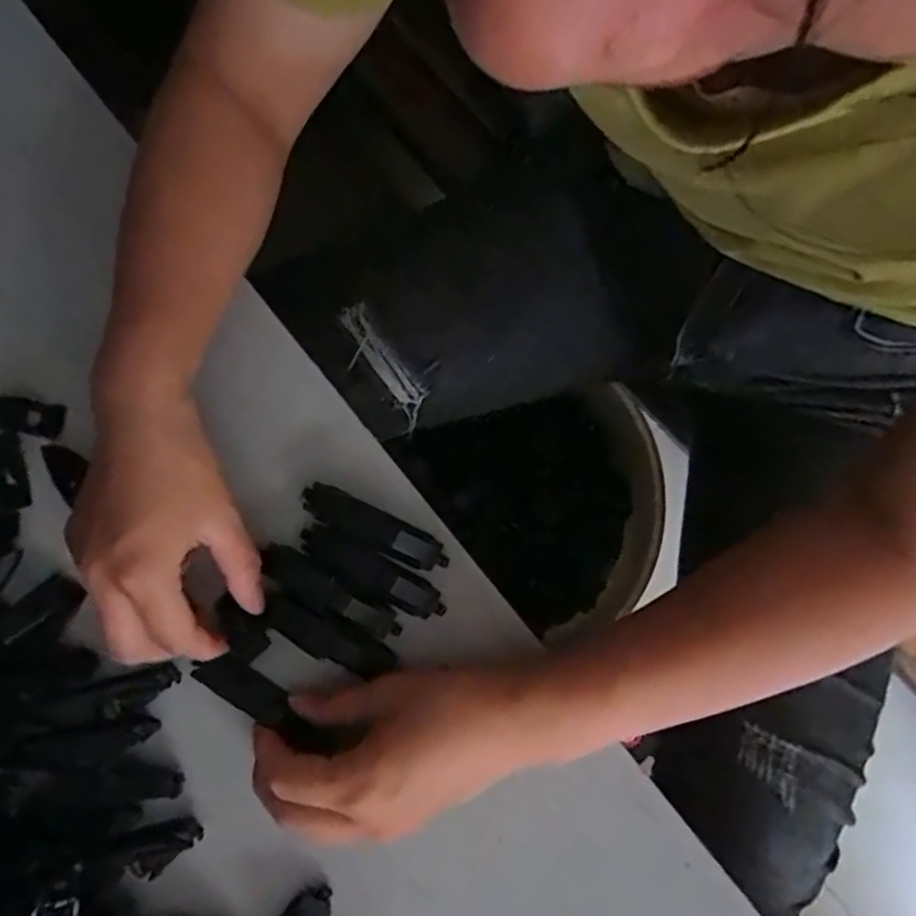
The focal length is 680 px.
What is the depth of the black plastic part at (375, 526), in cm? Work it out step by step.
Edges: (302, 492), (447, 564)
Physical size ≈ 8.4 cm
Size in the image = √((447 − 302)² + (564 − 492)²) = 162 px
Depth = focal length × physical size ÷ size in the image = 680 × 8.4 ÷ 162 = 35.3 cm
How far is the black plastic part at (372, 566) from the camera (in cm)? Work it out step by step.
Edges: (301, 537), (442, 614)
Physical size ≈ 8.2 cm
Size in the image = √((442 − 301)² + (614 − 537)²) = 161 px
Depth = focal length × physical size ÷ size in the image = 680 × 8.2 ÷ 161 = 34.6 cm
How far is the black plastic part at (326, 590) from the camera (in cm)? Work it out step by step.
Edges: (261, 548), (396, 636)
Physical size ≈ 8.2 cm
Size in the image = √((396 − 261)² + (636 − 548)²) = 161 px
Depth = focal length × physical size ÷ size in the image = 680 × 8.2 ÷ 161 = 34.6 cm
